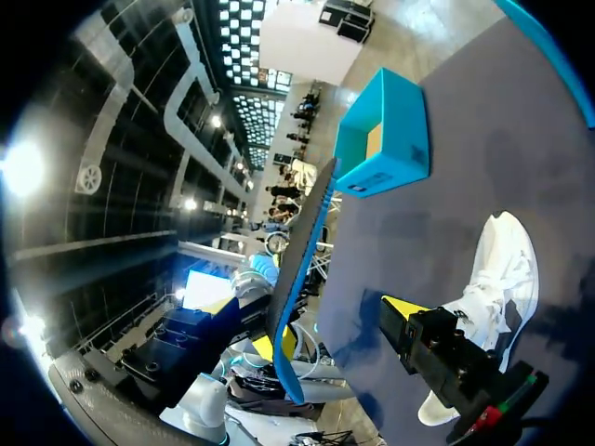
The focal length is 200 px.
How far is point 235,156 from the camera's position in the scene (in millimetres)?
7644

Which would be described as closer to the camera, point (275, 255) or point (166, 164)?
point (275, 255)

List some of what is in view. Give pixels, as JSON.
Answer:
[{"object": "insole", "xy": [302, 269]}]

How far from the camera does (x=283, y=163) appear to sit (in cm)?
713.9

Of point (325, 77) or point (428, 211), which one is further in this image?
point (325, 77)

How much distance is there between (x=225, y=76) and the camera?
5.135m

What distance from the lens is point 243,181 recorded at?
7.902 metres

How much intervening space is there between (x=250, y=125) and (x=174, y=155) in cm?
361.5

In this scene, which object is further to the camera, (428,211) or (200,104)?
(200,104)

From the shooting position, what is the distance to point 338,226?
92.0cm

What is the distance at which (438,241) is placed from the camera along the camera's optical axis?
33.2cm

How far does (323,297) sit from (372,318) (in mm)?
443

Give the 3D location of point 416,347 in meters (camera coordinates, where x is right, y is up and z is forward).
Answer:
(0.044, -0.049, 0.061)

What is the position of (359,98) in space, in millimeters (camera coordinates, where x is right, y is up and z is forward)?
(159, 424, 519)

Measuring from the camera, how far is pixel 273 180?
7.257 m

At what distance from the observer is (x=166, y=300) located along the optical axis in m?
5.562

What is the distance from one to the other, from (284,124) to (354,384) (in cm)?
779.5

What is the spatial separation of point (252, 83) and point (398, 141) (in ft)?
25.490
